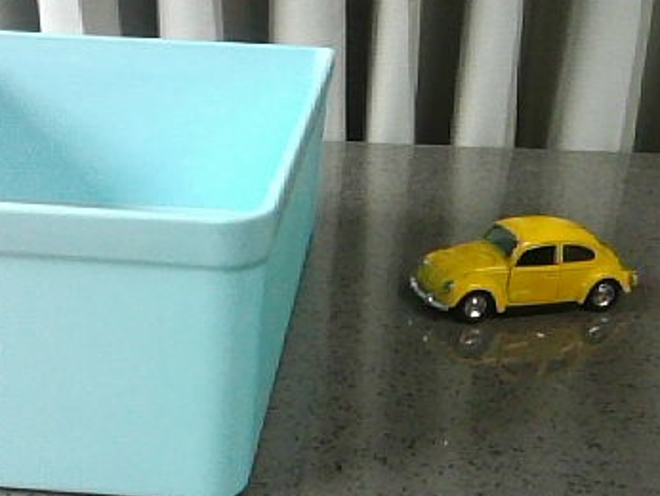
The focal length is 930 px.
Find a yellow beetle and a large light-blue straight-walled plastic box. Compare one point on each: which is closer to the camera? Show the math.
Yellow beetle: at (531, 258), depth ≈ 44.9 cm
Large light-blue straight-walled plastic box: at (10, 252), depth ≈ 26.4 cm
Depths: 26.4 < 44.9
Closer to the camera: large light-blue straight-walled plastic box
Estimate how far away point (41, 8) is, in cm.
76.7
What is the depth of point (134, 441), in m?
0.29
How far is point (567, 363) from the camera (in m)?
0.42
